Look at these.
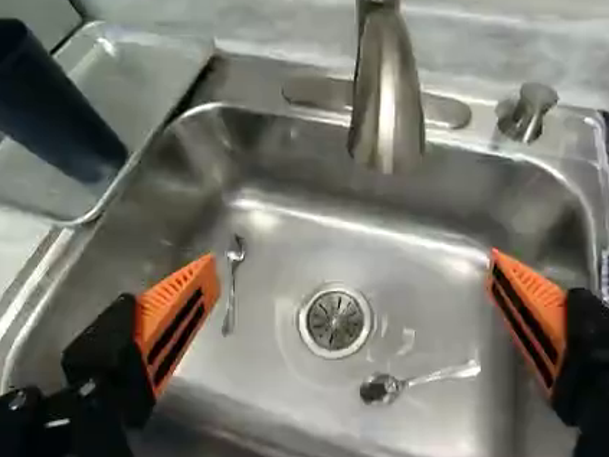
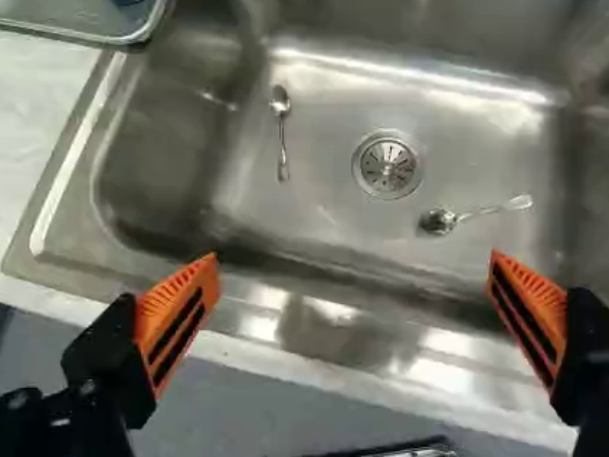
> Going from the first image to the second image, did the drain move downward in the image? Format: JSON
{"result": "no"}
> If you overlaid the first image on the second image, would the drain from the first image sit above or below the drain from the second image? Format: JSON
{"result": "below"}
